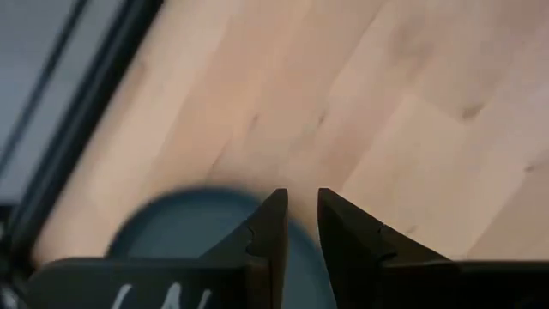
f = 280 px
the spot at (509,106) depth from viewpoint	7.5 in
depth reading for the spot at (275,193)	3.9 in
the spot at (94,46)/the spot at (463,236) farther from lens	the spot at (94,46)
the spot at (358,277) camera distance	2.6 in
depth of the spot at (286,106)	8.8 in
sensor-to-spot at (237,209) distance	8.8 in
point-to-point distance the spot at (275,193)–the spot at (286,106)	5.3 in
